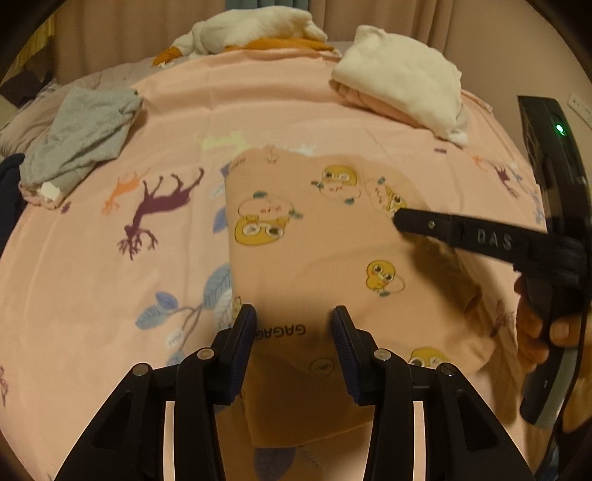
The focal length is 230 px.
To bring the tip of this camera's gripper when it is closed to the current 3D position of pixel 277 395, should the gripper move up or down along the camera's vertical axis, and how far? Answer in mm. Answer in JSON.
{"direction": "down", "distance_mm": 38}

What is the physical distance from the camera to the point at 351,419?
94 millimetres

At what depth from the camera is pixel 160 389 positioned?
0.201ft

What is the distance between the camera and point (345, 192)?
0.19 m

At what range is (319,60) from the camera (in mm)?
353

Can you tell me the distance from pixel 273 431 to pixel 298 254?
10.6cm

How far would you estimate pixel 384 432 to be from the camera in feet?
0.14

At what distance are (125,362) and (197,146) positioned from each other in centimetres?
27.0

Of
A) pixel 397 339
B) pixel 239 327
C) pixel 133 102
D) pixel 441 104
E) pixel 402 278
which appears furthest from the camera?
pixel 441 104

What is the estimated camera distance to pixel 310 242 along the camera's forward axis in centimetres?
15.0

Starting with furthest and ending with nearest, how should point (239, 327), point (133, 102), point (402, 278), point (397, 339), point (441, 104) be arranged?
point (441, 104), point (133, 102), point (402, 278), point (397, 339), point (239, 327)

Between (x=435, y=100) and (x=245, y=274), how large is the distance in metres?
0.45

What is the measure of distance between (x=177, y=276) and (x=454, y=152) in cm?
45.9

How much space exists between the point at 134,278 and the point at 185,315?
62mm

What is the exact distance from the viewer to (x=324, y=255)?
0.15 metres

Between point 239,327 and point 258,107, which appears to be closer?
point 239,327

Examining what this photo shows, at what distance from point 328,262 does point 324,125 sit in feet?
0.85

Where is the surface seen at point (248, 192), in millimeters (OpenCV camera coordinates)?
(-36, -47, 170)

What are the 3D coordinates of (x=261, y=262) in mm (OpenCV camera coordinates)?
(-21, 5, 138)

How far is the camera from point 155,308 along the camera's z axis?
14.7 cm

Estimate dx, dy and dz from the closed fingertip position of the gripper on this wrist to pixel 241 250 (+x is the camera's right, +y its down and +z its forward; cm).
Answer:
(-3.3, -3.7, 1.1)

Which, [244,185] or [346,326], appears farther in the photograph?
[244,185]

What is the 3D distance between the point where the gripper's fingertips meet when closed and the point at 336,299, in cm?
2.6

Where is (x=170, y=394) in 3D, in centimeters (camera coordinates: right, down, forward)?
(-4.5, 5.0, 6.2)

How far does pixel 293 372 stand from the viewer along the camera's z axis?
10.7 centimetres

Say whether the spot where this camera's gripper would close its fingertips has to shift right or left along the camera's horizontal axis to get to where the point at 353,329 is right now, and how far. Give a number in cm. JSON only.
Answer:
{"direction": "right", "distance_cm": 2.6}

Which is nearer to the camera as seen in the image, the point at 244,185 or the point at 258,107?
the point at 244,185
